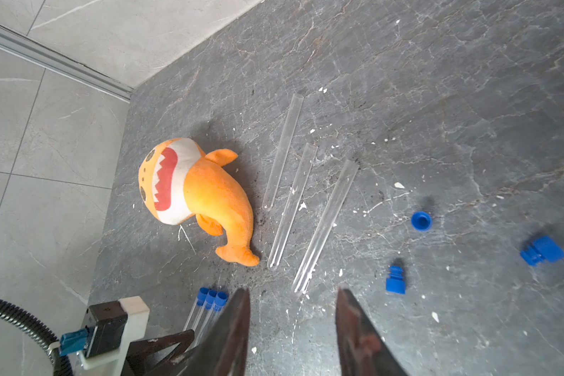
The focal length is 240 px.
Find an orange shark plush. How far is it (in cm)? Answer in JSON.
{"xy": [187, 186], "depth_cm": 31.3}
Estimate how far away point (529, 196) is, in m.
0.180
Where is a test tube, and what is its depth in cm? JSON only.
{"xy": [204, 290], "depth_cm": 34.4}
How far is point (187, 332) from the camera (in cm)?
31.3
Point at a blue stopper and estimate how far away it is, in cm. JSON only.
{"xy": [394, 281], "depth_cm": 20.8}
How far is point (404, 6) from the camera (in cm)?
27.1
